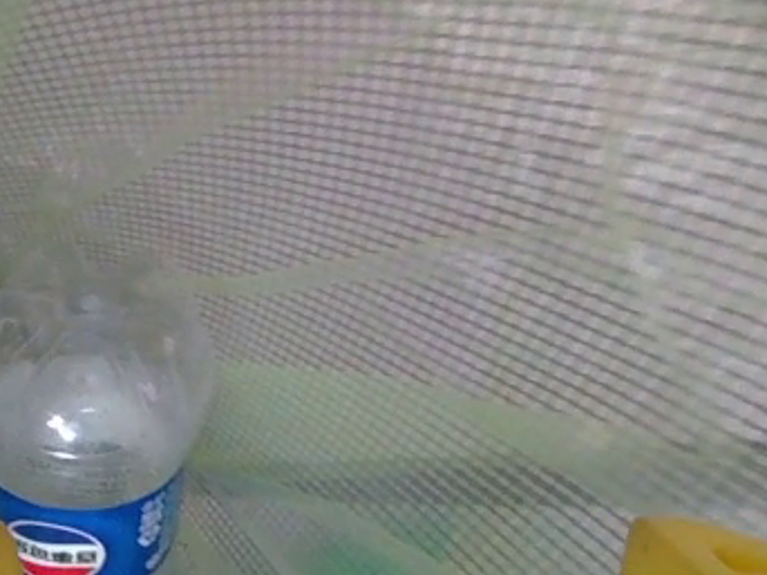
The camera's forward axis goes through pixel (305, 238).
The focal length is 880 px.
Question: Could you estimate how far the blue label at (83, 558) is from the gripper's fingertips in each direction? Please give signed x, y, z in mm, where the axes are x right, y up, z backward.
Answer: -59, -48, -133

